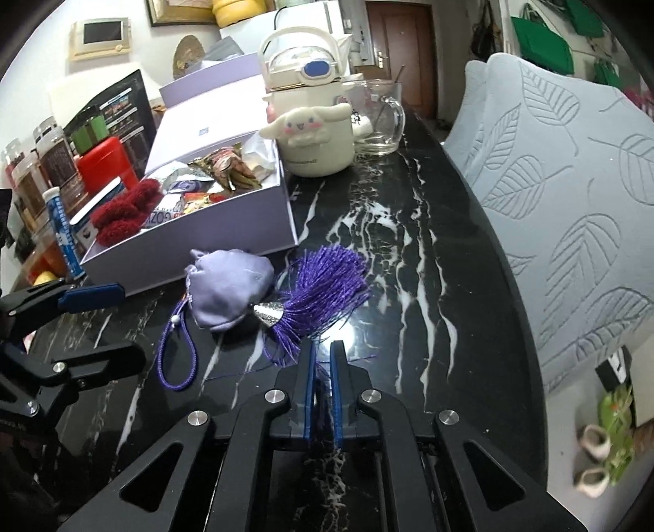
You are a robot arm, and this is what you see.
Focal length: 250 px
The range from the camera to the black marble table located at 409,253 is 7.4in.
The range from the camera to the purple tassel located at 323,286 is 6.6in.
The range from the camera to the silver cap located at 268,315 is 6.1in.
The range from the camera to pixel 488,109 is 11.3in.
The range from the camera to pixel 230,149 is 10.3in.
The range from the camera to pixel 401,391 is 4.8in.
